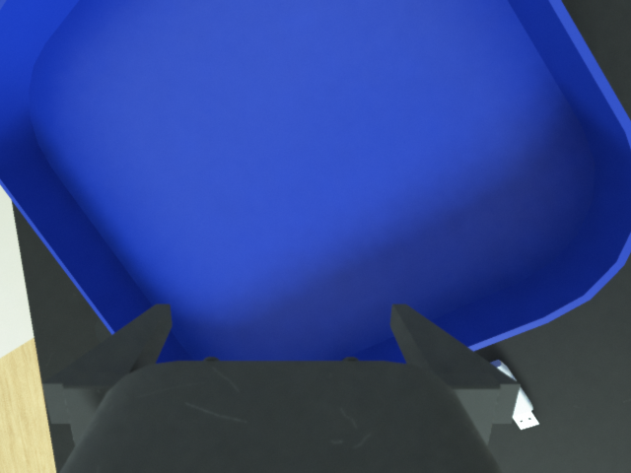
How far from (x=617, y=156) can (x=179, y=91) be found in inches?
9.52

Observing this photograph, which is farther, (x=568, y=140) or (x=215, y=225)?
(x=215, y=225)

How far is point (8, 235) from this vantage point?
61.4cm

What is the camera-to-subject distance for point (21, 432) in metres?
1.539

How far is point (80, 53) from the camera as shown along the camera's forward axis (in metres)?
0.264

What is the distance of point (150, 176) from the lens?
0.281 m

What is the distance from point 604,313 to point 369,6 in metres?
0.221

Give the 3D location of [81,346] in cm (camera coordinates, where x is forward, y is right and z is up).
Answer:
(35.2, -21.6, -10.1)

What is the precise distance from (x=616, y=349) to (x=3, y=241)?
2.531ft

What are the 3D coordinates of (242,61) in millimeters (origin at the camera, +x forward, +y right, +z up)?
(244, -46, 108)

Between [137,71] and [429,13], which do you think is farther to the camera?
[137,71]

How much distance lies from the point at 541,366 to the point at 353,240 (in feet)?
0.462

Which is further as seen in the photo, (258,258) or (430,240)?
(258,258)

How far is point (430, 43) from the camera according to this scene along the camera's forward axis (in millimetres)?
222

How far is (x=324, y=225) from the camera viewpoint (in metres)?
0.264

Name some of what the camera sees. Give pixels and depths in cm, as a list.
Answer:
- tray [311,165]: 25.4 cm

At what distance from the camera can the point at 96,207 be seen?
0.982ft

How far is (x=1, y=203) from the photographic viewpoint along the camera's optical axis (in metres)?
0.595
